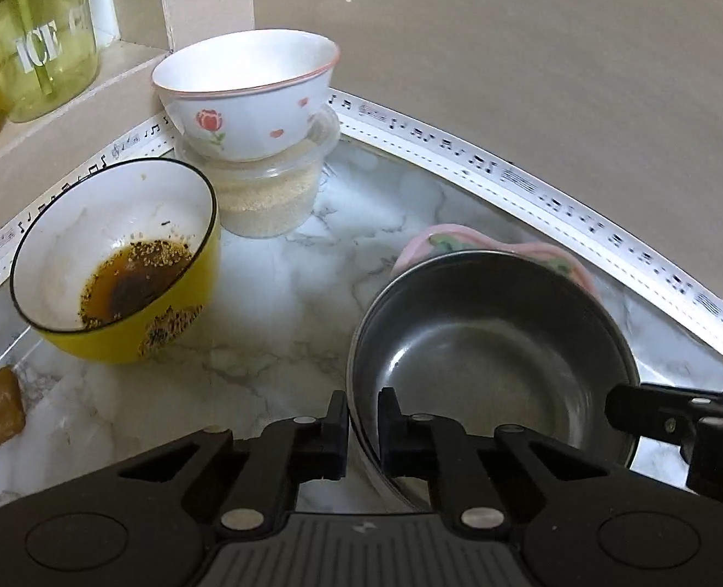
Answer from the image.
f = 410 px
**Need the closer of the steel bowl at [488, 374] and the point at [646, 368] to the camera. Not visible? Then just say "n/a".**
steel bowl at [488, 374]

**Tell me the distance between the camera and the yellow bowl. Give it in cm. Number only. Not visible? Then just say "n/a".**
23.8

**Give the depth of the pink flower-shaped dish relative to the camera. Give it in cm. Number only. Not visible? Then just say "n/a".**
18.4

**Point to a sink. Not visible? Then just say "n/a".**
n/a

